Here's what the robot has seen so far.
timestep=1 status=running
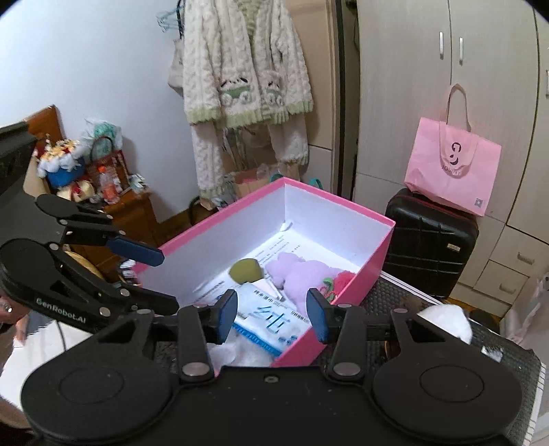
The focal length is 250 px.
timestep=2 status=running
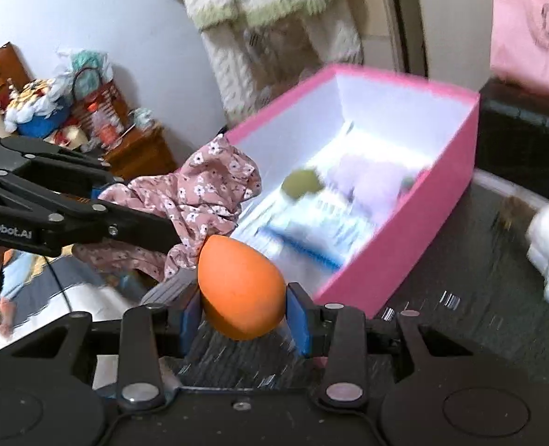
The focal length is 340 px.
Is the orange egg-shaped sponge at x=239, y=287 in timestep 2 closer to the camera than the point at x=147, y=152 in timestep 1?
Yes
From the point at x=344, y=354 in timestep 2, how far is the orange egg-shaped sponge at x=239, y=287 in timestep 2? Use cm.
Roughly 6.3 cm
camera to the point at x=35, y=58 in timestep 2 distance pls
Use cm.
Roughly 98.8 cm
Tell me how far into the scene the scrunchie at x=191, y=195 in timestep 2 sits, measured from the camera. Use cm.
Roughly 18.7 cm
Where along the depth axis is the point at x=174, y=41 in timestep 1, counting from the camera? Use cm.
Roughly 103.0 cm
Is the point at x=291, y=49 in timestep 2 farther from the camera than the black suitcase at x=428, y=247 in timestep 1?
Yes
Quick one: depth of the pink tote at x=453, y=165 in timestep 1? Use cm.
Roughly 65.0 cm
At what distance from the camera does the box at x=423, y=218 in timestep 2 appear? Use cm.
Roughly 28.3 cm
